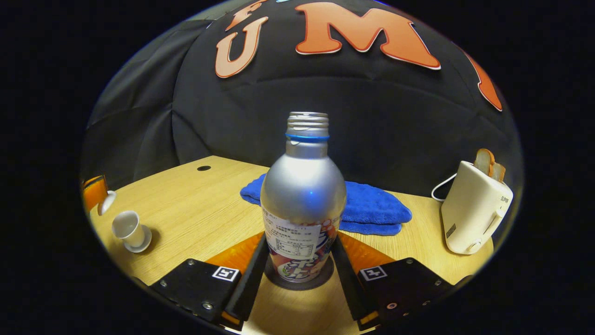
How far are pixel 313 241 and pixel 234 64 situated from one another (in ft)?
1.886

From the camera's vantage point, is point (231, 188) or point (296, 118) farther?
point (231, 188)

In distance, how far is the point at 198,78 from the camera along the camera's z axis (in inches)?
16.41

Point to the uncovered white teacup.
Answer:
[128, 225]

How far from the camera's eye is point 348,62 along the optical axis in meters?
0.248

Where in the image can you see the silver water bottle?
(302, 195)

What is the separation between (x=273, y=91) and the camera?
36.1cm

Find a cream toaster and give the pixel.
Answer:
(472,214)

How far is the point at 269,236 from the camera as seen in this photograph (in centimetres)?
10.6

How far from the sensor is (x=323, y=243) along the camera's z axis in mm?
99

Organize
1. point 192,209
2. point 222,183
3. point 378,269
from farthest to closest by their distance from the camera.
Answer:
point 222,183 → point 192,209 → point 378,269

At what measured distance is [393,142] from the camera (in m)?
0.307

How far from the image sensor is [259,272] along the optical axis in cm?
9.3

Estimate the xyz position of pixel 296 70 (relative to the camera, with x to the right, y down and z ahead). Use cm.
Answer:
(-0.5, -29.6, 30.6)

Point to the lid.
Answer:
(107, 202)

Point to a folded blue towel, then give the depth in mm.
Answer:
[372,204], 257 mm

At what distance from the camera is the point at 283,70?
0.315 m

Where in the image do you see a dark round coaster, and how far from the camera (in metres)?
(326, 274), 0.153 metres

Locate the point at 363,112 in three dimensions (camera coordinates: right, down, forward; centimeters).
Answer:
(15.2, -15.6, 30.5)

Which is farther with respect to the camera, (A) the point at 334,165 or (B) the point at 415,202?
(B) the point at 415,202

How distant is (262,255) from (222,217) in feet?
0.637

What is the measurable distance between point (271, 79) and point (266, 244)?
0.432 m

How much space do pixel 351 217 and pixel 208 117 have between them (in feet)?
2.095
